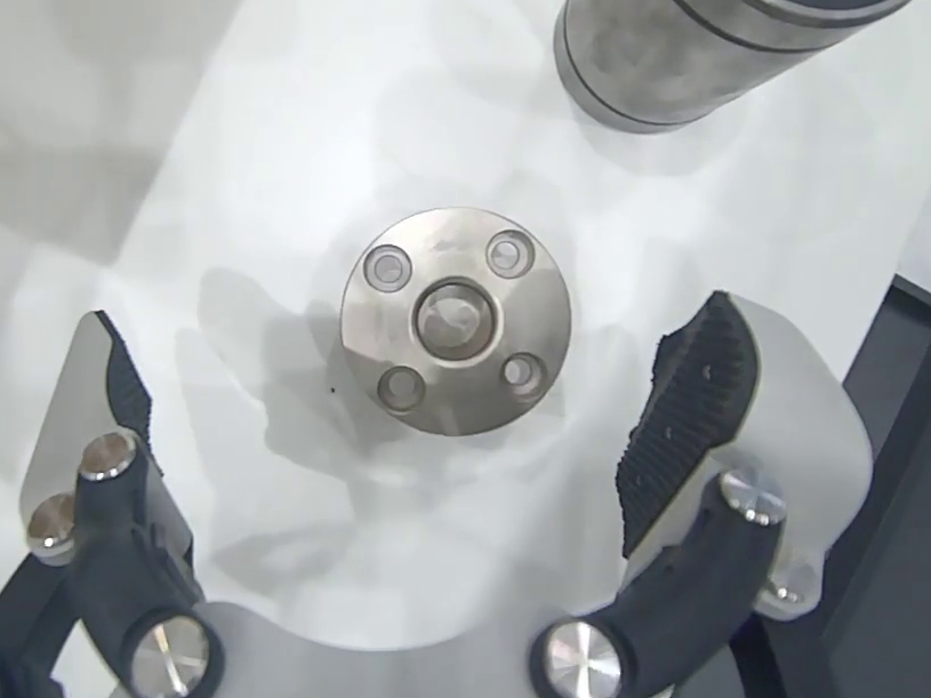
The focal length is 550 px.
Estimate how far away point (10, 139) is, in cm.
15.8
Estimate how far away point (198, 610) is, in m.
0.064
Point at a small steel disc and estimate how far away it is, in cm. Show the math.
Location: (456, 321)
Endpoints: (340, 321), (570, 321)
Apparent size = 570 - 340 = 230 px
True size ≈ 5.5 cm
Distance = focal length × true size / apparent size = 550 × 5.5 / 230 = 13.2 cm
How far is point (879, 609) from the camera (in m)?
0.333
